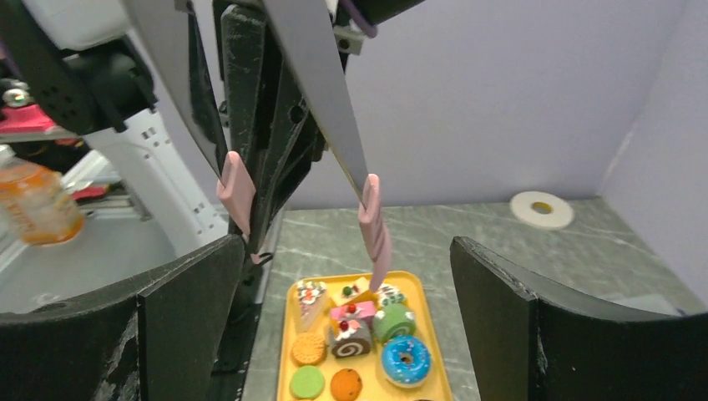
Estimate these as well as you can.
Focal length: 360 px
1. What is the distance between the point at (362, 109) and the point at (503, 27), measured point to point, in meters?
0.279 meters
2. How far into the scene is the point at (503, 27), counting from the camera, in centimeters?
61.0 centimeters
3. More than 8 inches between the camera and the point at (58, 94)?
Yes
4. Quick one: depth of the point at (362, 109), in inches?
27.1 inches
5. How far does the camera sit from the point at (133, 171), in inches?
15.7 inches
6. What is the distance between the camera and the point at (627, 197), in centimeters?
74.1 centimeters
